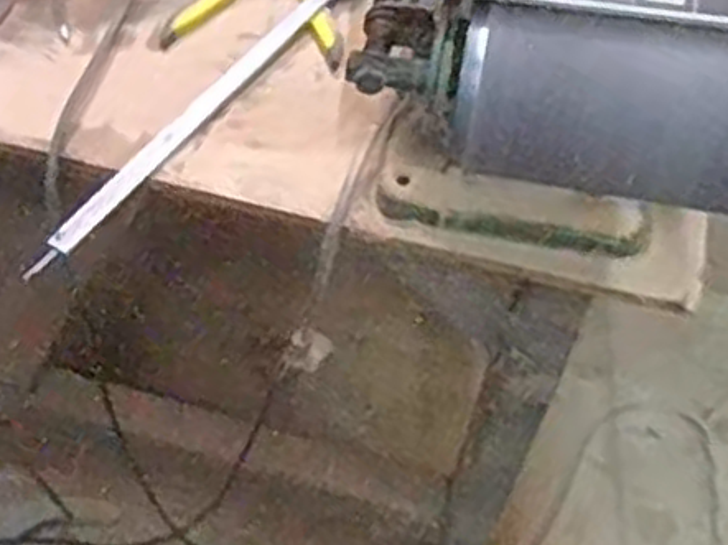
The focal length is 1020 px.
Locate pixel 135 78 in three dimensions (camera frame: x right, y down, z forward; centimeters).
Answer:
(-16.2, -13.8, 70.0)

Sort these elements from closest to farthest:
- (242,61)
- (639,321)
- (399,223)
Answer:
(399,223) → (242,61) → (639,321)

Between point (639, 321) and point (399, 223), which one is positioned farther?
point (639, 321)

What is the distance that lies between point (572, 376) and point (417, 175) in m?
0.820

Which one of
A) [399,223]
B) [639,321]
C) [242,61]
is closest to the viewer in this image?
[399,223]

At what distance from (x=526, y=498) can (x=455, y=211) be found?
764 mm

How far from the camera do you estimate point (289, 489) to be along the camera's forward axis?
48.66 inches

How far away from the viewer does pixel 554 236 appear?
62.8cm

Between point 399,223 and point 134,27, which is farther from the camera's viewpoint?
point 134,27

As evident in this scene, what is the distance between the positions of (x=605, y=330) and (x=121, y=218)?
0.658 metres

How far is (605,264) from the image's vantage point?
2.053 feet

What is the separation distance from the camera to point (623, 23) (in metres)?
0.350

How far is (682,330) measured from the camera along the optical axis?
1.436m

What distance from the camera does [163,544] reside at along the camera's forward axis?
3.941 feet

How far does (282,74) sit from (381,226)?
0.145 metres

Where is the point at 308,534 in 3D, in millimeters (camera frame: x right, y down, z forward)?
(-69, 306, 1236)

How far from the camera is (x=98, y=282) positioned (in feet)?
4.009

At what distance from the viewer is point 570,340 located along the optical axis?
1.406 meters

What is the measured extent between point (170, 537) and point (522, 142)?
954 millimetres

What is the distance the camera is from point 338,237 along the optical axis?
63.5cm

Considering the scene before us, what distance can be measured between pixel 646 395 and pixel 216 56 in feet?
2.848

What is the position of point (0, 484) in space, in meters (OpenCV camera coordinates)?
(-0.441, 0.258, 1.219)
